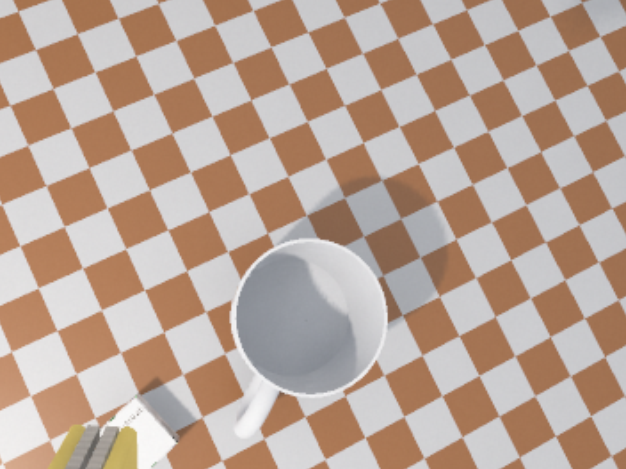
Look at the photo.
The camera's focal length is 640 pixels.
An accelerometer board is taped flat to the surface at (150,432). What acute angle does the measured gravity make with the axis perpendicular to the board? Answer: 1 deg
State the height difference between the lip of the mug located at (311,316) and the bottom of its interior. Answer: 0.06m
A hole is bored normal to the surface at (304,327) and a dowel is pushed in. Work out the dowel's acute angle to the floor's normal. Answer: 0 deg
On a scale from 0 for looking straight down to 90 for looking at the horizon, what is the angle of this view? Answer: 13 deg
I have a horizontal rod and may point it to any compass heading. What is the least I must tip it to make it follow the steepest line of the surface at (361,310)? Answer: 87 deg
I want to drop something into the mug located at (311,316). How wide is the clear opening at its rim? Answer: 0.07m
